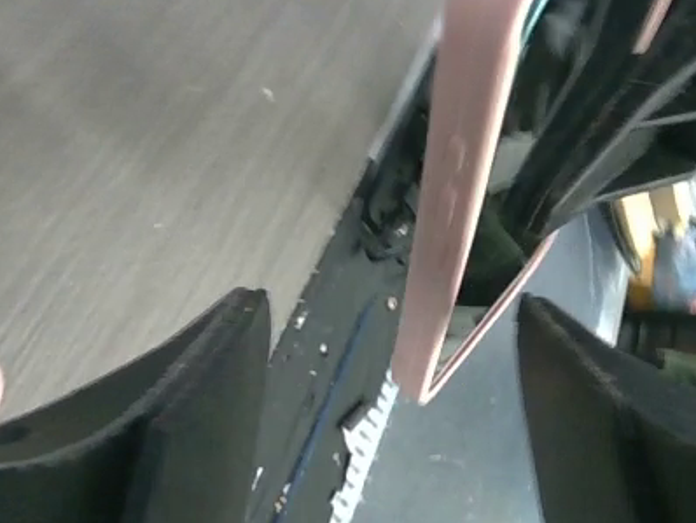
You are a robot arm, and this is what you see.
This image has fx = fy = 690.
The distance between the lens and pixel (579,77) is 0.155 meters.
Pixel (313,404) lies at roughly 0.439 meters from the camera.
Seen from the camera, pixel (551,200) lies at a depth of 0.154 meters.
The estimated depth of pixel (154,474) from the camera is 0.081 meters.
